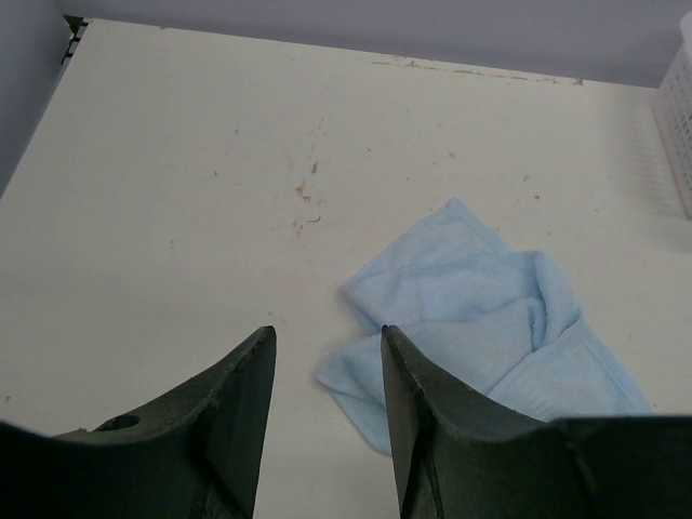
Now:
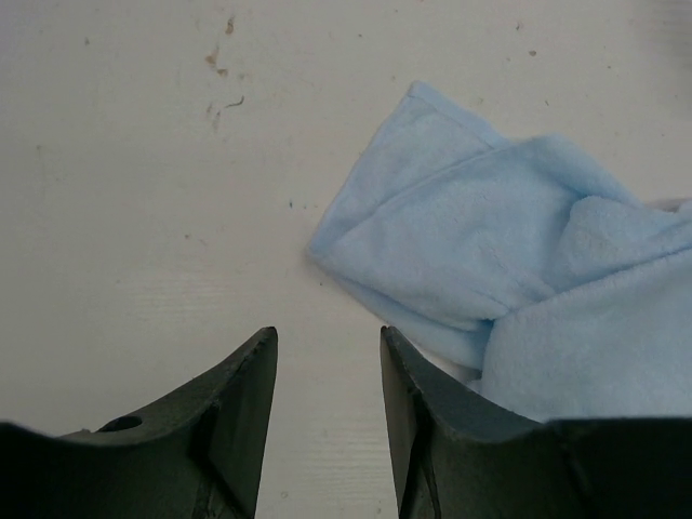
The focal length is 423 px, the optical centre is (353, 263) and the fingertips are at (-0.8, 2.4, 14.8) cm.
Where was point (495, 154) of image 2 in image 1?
[499, 258]
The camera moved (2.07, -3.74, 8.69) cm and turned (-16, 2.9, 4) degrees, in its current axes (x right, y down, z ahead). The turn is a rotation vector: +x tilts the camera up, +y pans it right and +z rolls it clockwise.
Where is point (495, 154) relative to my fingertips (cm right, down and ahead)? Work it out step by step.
In image 1: (499, 258)
Lens distortion: too large to triangulate
Depth by eye ~ 33.9 cm
Right of the camera = (x - centre x) * depth / focal length = (495 - 353) * 33.9 / 423 = 11.4 cm
Down from the camera = (y - centre y) * depth / focal length = (154 - 263) * 33.9 / 423 = -8.7 cm
From the fingertips = (right, down, depth) - fingertips = (11.4, -8.7, 33.9) - (-0.8, 2.4, 14.8) = (12.2, -11.1, 19.1) cm
Would closing now pinch that exact spot? no
